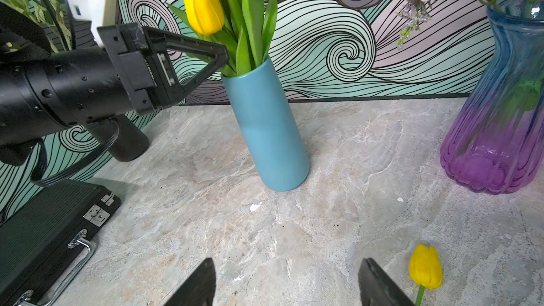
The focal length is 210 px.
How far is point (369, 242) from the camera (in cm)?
31.0
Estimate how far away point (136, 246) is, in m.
0.412
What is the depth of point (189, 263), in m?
0.358
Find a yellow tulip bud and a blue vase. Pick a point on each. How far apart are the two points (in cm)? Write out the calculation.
Yellow tulip bud: pixel (424, 266), depth: about 25.3 cm
Blue vase: pixel (255, 90), depth: about 27.3 cm
Difference across the image: about 28.9 cm
Depth difference = 27.3 - 25.3 = 2.0 cm
Total distance = sqrt(difference across the image^2 + depth difference^2) = sqrt(28.9^2 + 2.0^2) = 29.0 cm
